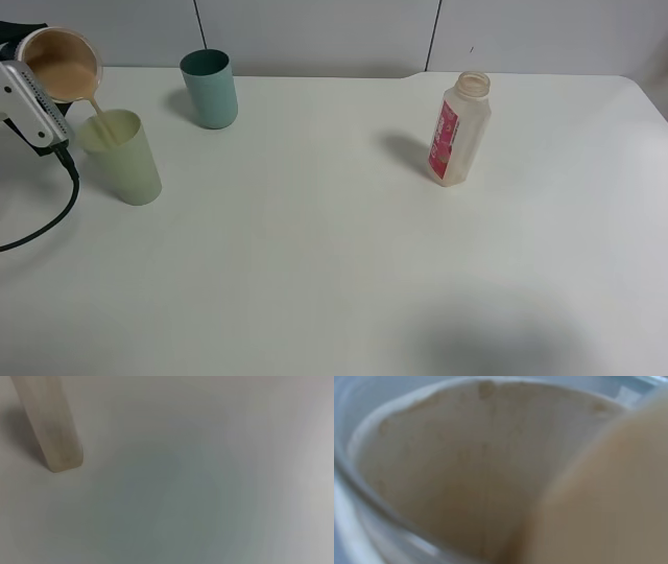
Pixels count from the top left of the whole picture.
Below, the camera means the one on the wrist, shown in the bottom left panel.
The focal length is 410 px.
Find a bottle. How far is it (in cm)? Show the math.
Pixel: (46, 419)
Opposite edges: (27, 416), (67, 404)
Size in pixels = sqrt((67 - 27)^2 + (416 - 404)^2) = 42 px
Real size: about 4.1 cm
Distance from the camera = focal length * real size / size in pixels = 410 * 4.1 / 42 = 40.0 cm
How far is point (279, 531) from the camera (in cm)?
41.9
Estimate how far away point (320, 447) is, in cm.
49.5
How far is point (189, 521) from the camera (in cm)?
42.4
